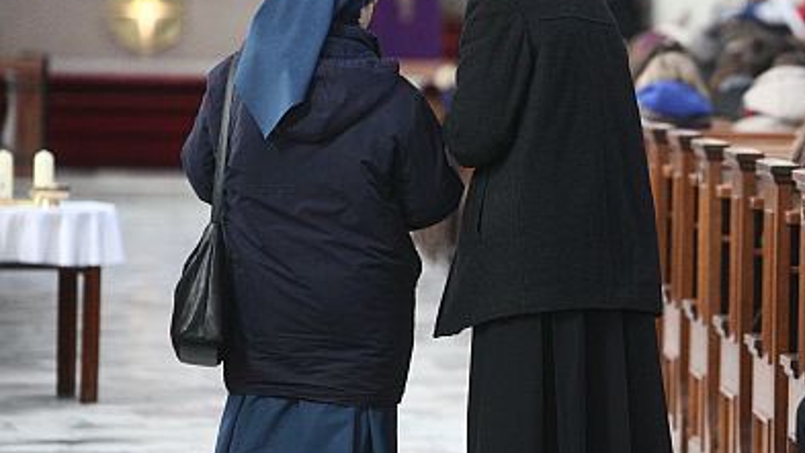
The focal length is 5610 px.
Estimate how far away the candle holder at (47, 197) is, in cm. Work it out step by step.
Edges: (30, 197), (69, 194)
Real size ≈ 14.4 cm
Apparent size = √((69 - 30)² + (197 - 194)²) = 39 px
Distance = focal length × real size / apparent size = 5610 × 14.4 / 39 = 2071.4 cm
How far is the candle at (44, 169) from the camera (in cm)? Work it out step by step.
Edges: (45, 149), (44, 190)
Real size ≈ 14.9 cm
Apparent size = √((45 - 44)² + (190 - 149)²) = 41 px
Distance = focal length × real size / apparent size = 5610 × 14.9 / 41 = 2038.8 cm
